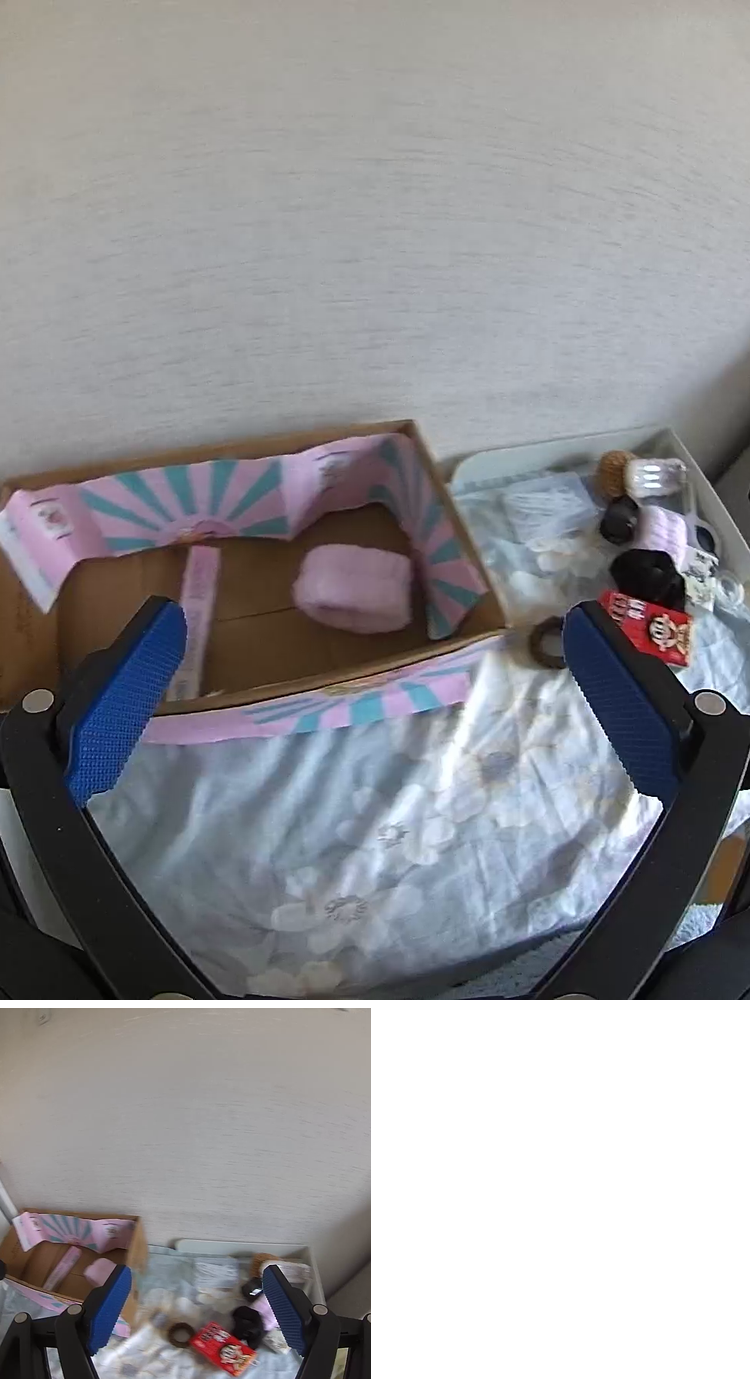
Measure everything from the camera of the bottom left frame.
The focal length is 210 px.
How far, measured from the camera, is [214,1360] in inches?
8.12

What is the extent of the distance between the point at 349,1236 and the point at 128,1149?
1.349 ft

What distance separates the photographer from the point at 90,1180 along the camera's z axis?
0.31 meters

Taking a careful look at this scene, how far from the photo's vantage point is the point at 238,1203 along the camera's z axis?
288mm

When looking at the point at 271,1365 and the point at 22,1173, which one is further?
the point at 22,1173

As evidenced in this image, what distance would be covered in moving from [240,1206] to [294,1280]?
0.558 feet

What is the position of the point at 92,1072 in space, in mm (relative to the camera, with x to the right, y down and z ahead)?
(-118, -155, 208)

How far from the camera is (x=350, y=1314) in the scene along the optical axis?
0.31 metres

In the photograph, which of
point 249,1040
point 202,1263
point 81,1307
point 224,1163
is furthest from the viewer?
point 202,1263

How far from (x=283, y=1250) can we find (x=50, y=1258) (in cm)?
46.8

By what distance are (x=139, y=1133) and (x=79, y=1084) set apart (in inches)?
4.42

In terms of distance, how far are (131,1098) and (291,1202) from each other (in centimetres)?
25.9

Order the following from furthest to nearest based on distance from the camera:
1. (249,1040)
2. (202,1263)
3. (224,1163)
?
(202,1263) → (224,1163) → (249,1040)

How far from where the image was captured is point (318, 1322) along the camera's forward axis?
0.05 m

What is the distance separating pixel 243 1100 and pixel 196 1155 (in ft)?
0.30

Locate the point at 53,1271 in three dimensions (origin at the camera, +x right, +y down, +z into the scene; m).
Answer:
(-0.267, 0.147, 0.325)

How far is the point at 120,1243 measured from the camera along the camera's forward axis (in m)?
0.35

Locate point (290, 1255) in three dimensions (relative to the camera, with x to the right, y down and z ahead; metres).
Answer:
(0.196, 0.113, 0.334)

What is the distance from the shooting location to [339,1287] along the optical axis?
389 mm

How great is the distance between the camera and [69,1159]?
290mm

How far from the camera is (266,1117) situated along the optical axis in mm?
212

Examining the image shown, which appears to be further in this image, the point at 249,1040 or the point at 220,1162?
the point at 220,1162

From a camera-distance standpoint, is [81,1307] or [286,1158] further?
[286,1158]
